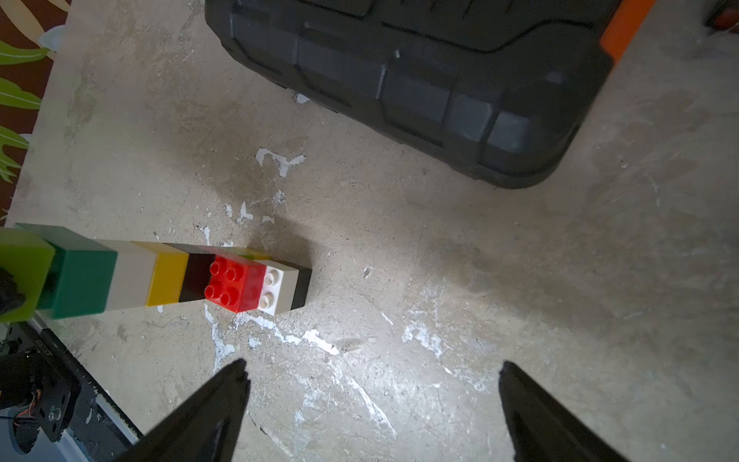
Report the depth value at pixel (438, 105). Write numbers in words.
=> Thirteen centimetres
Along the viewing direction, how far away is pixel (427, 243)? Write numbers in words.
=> Twenty centimetres
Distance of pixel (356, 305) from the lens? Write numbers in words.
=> Twenty-one centimetres
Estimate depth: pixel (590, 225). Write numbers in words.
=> Sixteen centimetres
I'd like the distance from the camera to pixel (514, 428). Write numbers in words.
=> Eight centimetres
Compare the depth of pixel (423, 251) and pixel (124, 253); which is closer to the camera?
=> Pixel (124, 253)
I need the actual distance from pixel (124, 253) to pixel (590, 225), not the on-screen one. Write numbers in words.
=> Twenty-seven centimetres
